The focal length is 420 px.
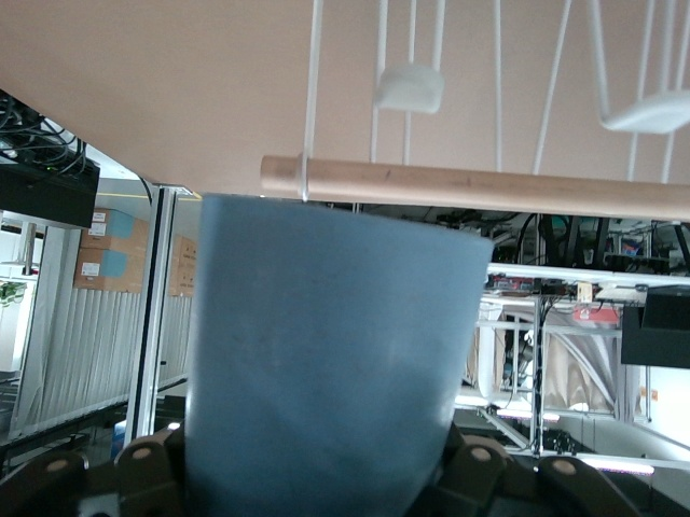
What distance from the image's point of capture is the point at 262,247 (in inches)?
3.58

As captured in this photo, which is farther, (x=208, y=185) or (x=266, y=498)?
(x=208, y=185)

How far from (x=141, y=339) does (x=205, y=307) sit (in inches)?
32.61

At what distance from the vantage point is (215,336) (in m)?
0.099

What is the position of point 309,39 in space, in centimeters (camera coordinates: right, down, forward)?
(-3.3, -19.0, 35.2)

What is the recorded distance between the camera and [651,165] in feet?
1.859

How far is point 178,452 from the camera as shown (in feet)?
0.378

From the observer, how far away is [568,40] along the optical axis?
1.080 ft

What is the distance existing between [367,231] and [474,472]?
0.065 metres

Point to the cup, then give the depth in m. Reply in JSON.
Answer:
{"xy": [323, 354], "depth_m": 0.090}

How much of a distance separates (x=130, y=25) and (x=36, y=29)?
0.093 metres

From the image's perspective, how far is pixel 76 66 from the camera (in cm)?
42.1

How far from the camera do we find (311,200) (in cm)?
17.4

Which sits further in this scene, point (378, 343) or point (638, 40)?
point (638, 40)

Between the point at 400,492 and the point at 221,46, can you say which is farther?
the point at 221,46

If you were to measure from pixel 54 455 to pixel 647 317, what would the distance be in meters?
2.618

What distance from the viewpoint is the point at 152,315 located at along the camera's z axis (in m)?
0.843

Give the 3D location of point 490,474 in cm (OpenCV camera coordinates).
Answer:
(3.5, 5.2, 10.2)
